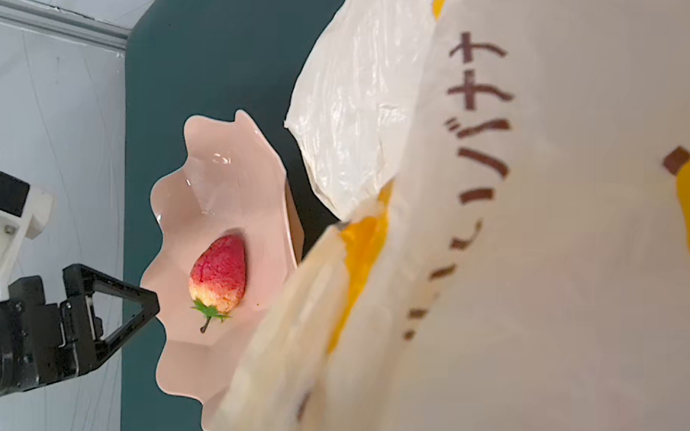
What's the camera's distance to point x=224, y=130? Answer: 49.2 centimeters
Find the depth of point x=77, y=60. Answer: 76.2 centimeters
please estimate depth for point x=118, y=6 Answer: 76.6 centimeters
Does point x=160, y=410 lie beyond 38 centimeters of the camera? Answer: yes
How far back from the lens is point x=205, y=39? Answer: 60.8 centimeters
So how far away from us is point x=144, y=151 in this picture? Answer: 72.1 centimeters
In this image, is point x=249, y=110 over 33 centimeters away from the camera? Answer: yes
Now find how far point x=205, y=39 is from point x=224, y=130. Answer: 18.1 centimeters
